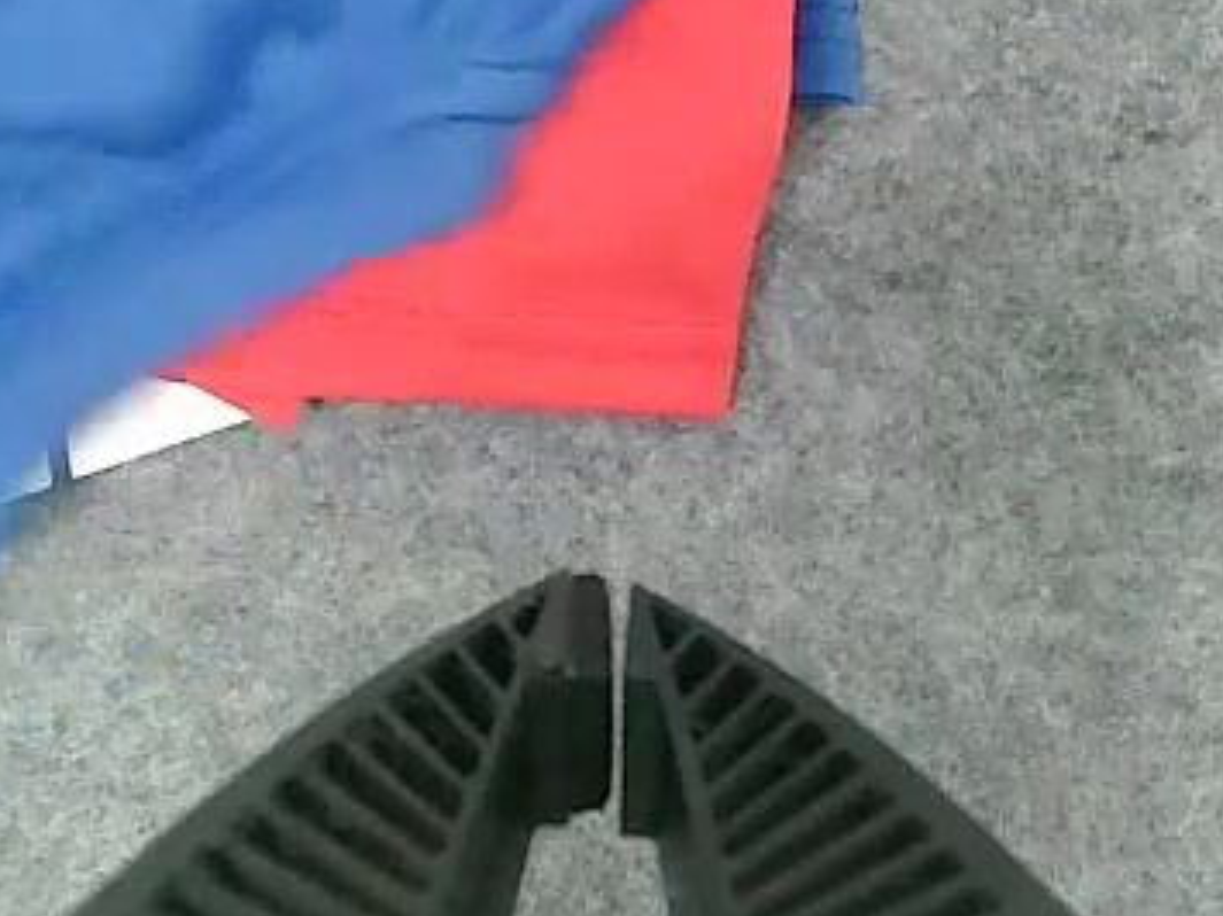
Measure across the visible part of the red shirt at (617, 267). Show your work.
Real size ≈ 5.3 cm
Edge pixels: (518, 155), (733, 397)
Size in the image = √((733 − 518)² + (397 − 155)²) = 324 px
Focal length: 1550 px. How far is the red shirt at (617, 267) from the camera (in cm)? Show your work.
Distance = focal length × real size ÷ size in the image = 1550 × 5.3 ÷ 324 = 25.4 cm
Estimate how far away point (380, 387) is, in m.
0.250
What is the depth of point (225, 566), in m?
0.252
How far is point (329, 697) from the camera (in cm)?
24.9
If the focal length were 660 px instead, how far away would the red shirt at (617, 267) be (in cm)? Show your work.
Distance = focal length × real size ÷ size in the image = 660 × 5.3 ÷ 324 = 10.8 cm
